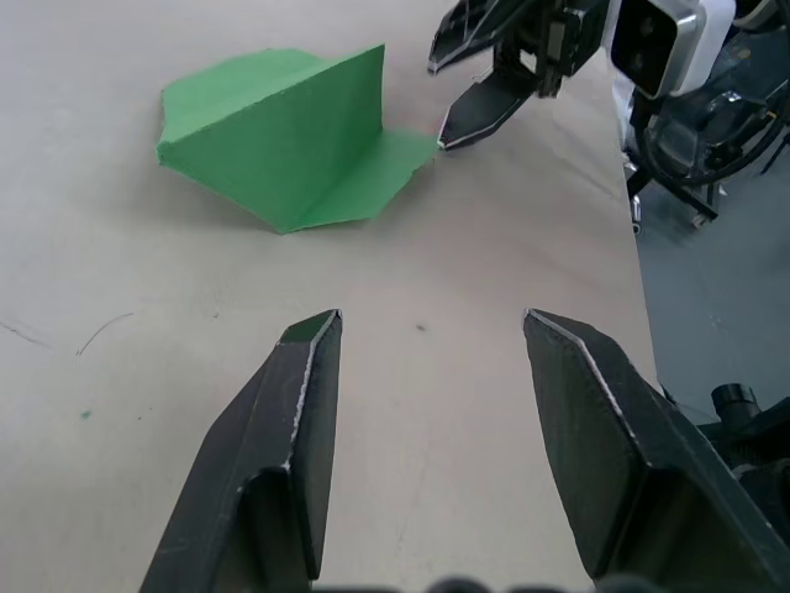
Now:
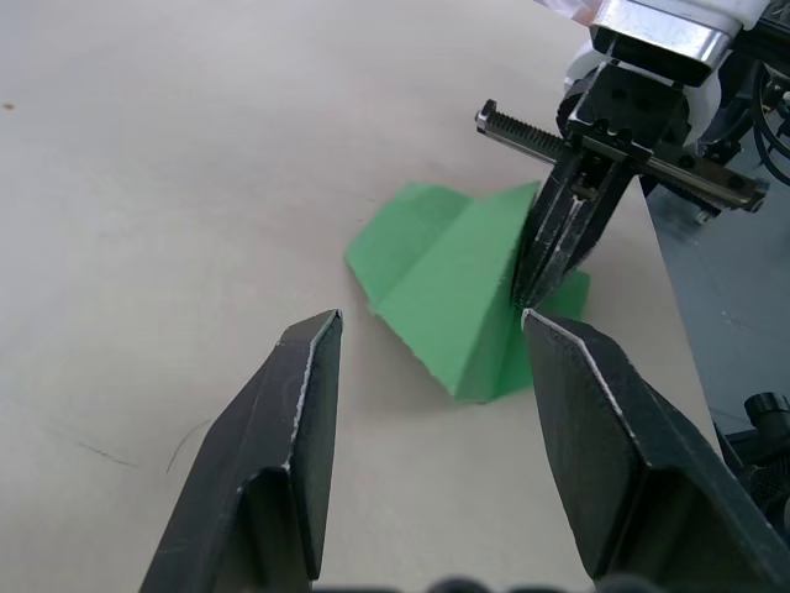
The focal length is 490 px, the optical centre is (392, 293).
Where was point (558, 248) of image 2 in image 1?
moved
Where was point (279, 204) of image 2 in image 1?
hidden
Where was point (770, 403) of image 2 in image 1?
[736, 393]
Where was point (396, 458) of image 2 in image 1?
hidden
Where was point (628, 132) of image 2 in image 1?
moved
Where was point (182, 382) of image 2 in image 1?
[107, 274]
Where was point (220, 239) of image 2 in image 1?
hidden
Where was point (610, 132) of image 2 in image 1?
moved
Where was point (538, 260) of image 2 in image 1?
moved
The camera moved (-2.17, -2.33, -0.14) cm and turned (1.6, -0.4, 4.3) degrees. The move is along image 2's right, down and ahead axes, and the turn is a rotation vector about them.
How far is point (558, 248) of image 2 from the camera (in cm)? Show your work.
In image 1: it moved, so can't triangulate
Depth ≈ 19.5 cm
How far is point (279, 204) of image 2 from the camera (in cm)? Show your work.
In image 1: hidden, so can't triangulate
Depth ≈ 22.5 cm
